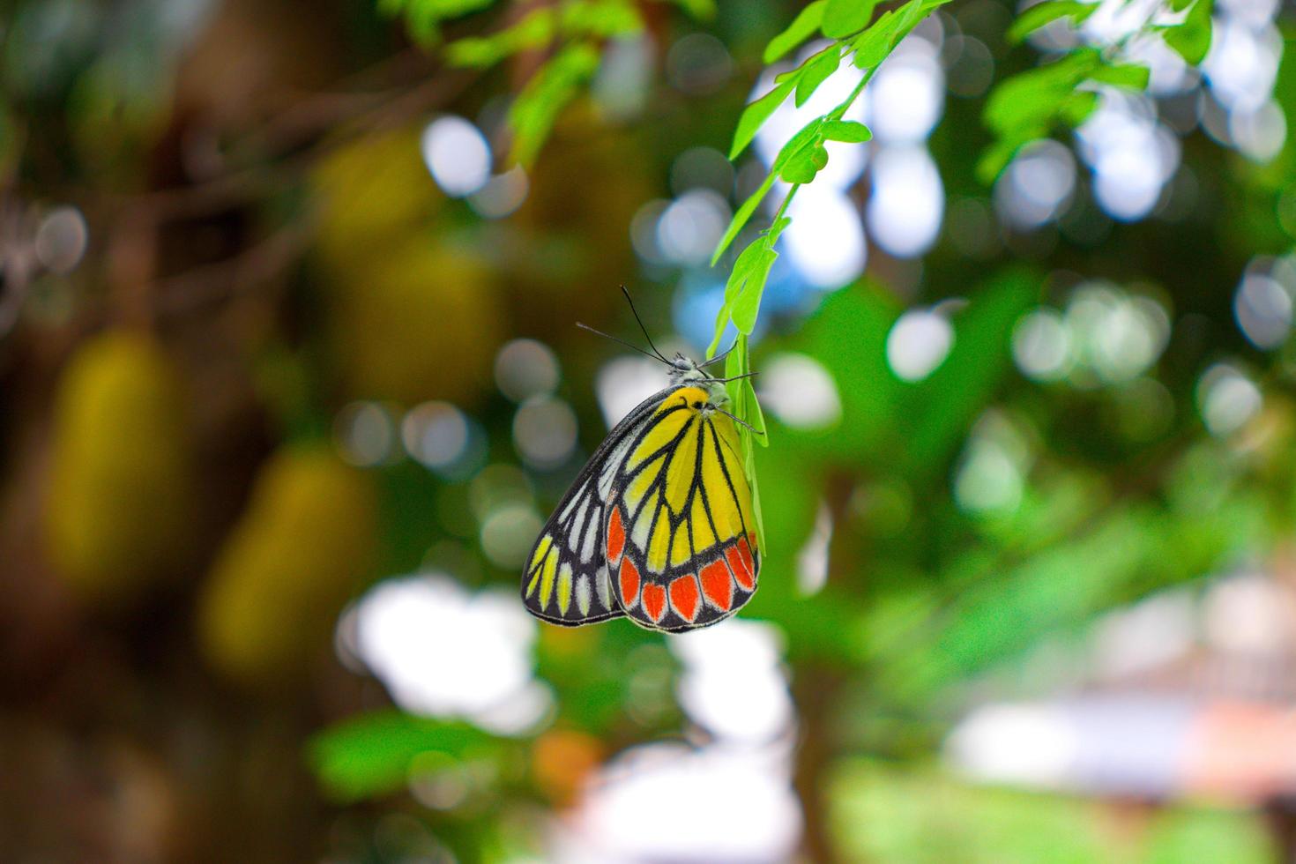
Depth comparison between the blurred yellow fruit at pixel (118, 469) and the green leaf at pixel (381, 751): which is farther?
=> the blurred yellow fruit
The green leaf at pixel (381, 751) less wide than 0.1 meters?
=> yes
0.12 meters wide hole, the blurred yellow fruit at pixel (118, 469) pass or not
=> no
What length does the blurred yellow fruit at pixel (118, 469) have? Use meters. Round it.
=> approximately 0.3 meters
